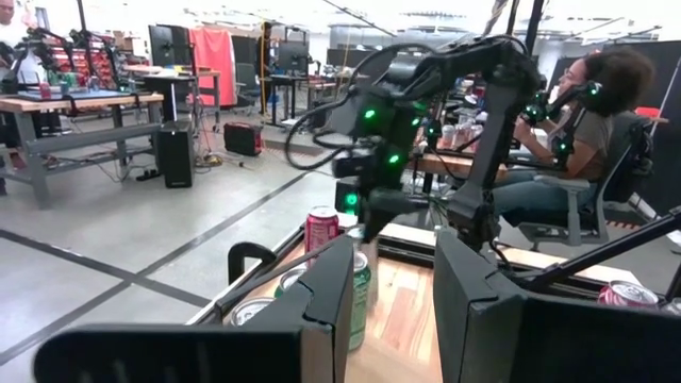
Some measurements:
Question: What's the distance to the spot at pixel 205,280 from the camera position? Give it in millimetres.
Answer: ~2098 millimetres

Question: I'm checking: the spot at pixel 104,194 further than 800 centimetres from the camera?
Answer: no

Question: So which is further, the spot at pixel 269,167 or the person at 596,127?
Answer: the spot at pixel 269,167

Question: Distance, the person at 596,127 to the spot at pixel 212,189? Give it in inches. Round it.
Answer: ~125 inches

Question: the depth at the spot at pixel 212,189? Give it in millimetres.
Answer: ~3514 millimetres

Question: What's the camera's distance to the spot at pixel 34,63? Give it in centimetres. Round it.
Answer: ~270 centimetres

